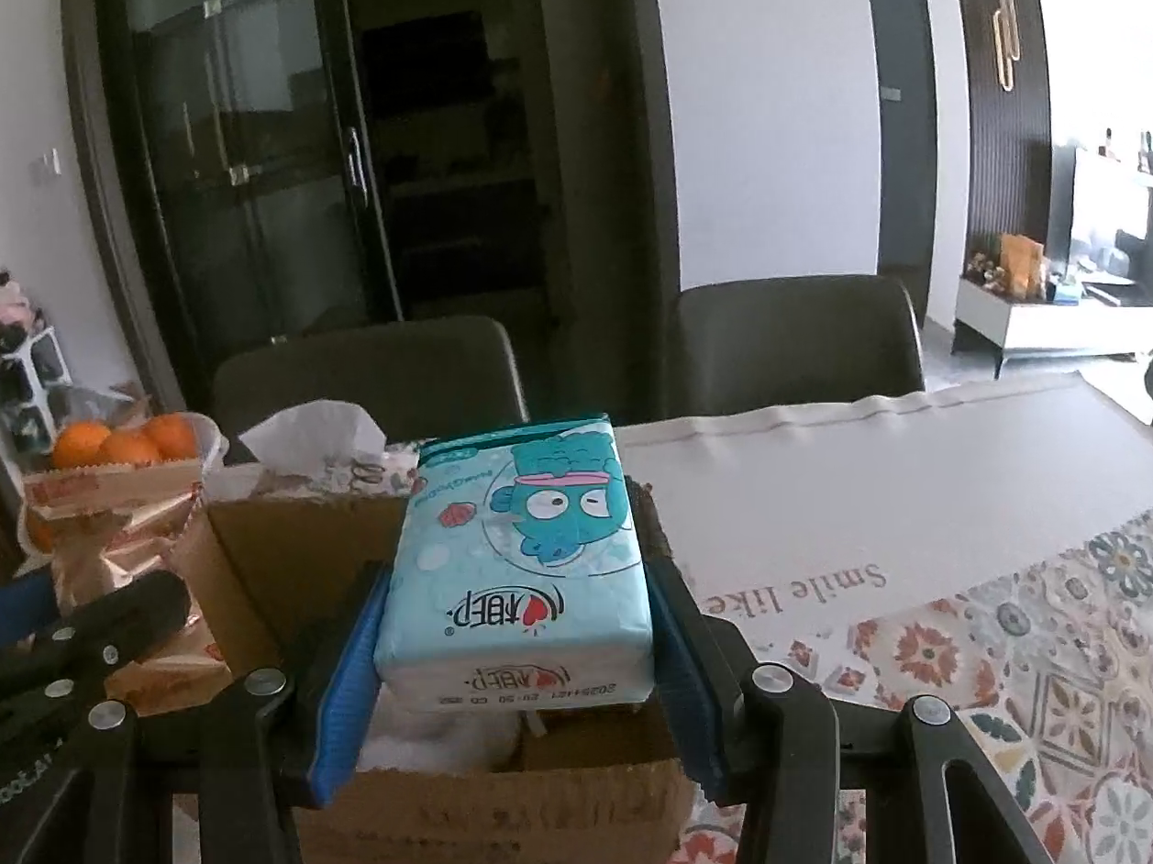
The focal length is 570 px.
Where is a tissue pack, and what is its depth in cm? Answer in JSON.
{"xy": [518, 597], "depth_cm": 9.9}
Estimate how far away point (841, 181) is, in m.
1.195
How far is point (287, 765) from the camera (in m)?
0.060
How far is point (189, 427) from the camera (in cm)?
56.7
